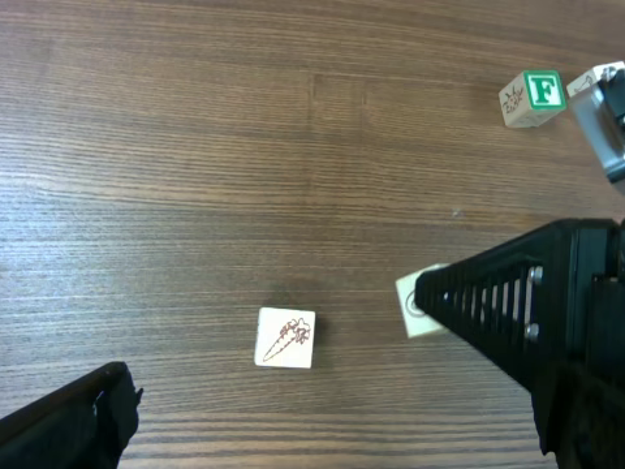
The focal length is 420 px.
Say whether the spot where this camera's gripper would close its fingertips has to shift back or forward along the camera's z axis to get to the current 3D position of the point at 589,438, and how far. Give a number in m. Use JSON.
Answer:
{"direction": "back", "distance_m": 0.018}

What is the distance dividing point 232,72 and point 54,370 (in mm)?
204

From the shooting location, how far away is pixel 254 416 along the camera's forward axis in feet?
0.797

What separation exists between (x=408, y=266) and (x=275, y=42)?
6.95 inches

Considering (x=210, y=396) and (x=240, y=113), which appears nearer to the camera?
(x=210, y=396)

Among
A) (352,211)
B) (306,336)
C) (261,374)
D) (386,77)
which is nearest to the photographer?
(306,336)

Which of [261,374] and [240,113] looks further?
[240,113]

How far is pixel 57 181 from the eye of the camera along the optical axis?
252 millimetres

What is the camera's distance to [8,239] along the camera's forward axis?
9.55 inches

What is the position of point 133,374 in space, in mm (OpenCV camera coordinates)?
(-98, 77, 238)

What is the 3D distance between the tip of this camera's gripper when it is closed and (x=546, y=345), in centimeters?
8.6

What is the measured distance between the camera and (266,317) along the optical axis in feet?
0.738

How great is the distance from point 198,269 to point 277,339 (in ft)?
0.221

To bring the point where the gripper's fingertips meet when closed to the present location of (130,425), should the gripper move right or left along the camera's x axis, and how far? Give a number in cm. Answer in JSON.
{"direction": "left", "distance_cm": 4.6}

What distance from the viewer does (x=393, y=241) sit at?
0.903 ft

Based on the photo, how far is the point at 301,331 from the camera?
8.90 inches

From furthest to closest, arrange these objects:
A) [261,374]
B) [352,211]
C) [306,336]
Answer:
1. [352,211]
2. [261,374]
3. [306,336]

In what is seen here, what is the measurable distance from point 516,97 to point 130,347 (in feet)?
0.975

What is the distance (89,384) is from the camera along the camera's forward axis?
0.273 ft

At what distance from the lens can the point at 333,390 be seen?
252 mm

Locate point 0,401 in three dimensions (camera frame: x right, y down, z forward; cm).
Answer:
(-16.0, 8.6, 22.7)

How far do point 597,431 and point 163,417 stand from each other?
22.0 cm

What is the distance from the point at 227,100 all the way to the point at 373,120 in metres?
0.098

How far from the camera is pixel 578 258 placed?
0.130 meters

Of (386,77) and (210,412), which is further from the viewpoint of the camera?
(386,77)

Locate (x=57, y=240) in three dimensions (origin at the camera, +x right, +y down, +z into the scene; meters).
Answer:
(-0.142, 0.003, 0.246)

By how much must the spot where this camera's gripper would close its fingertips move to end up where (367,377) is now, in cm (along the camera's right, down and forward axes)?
(2.8, 5.3, 16.1)
